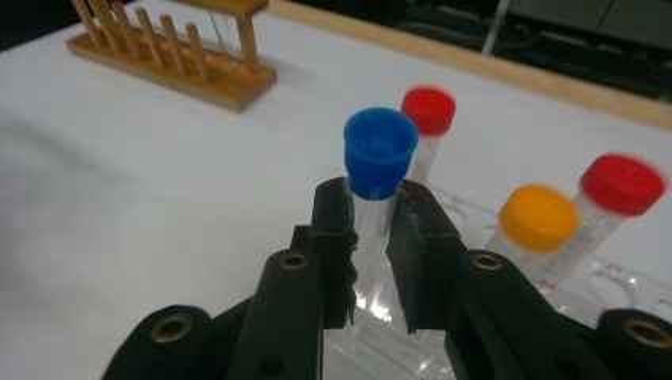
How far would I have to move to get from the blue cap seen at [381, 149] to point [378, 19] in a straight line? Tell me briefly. Approximately 171.6 cm.
